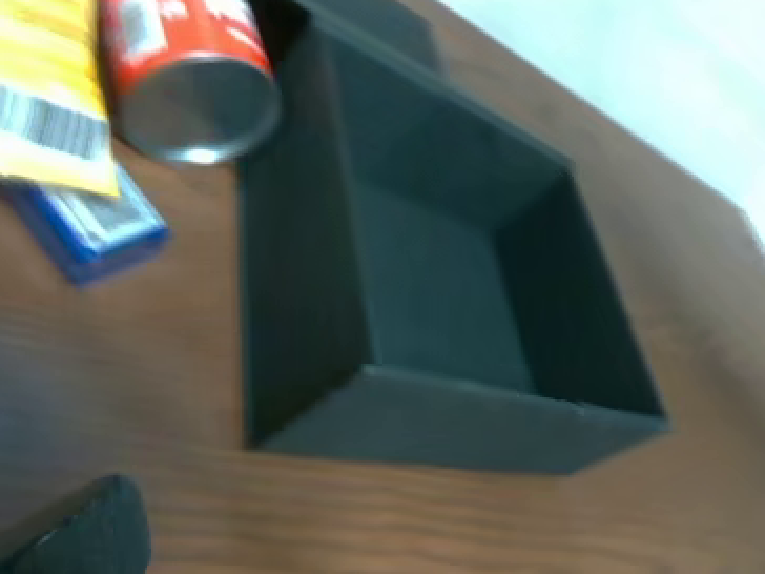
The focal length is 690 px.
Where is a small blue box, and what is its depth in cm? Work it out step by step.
Location: (101, 232)
Edges: (44, 249), (132, 183)
Span in the image = sqrt((132 - 44)^2 + (249 - 183)^2) = 110 px
Actual span: about 4.0 cm
Depth = focal length * actual span / span in the image = 690 * 4.0 / 110 = 25.1 cm
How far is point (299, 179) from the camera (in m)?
0.298
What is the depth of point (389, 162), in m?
0.403
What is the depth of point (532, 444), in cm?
32.9
